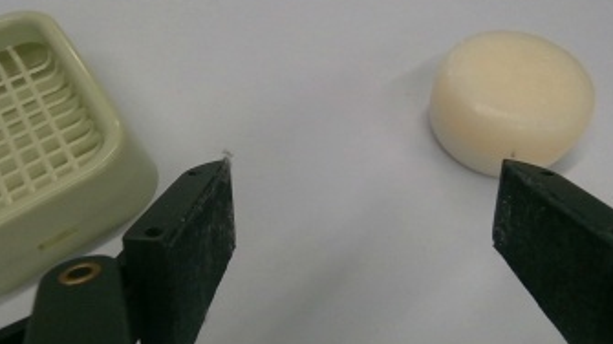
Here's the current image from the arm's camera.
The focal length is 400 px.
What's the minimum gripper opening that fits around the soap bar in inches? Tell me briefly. The true width of the soap bar is 2.5 inches.
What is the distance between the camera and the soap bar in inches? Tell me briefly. Along the camera's viewing axis, the soap bar is 6.3 inches out.
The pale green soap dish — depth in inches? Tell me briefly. The pale green soap dish is at a depth of 6.7 inches.
